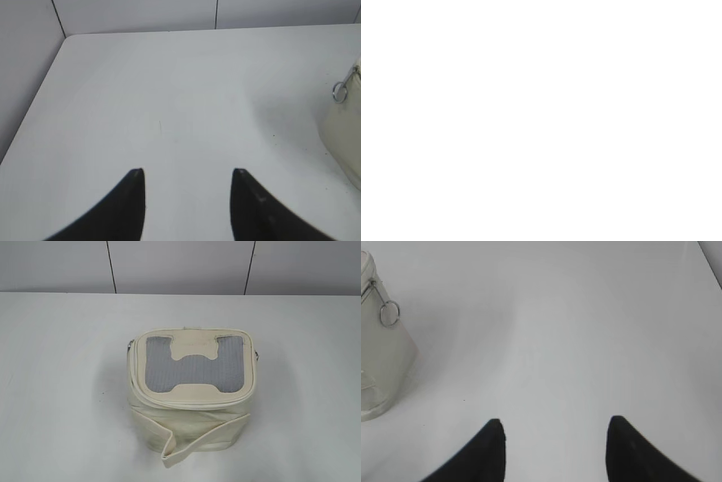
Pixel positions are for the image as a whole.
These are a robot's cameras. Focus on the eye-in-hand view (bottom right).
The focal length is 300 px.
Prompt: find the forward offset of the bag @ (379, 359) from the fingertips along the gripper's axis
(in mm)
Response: 239 millimetres

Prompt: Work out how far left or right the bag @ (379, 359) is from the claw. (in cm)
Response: left 20 centimetres

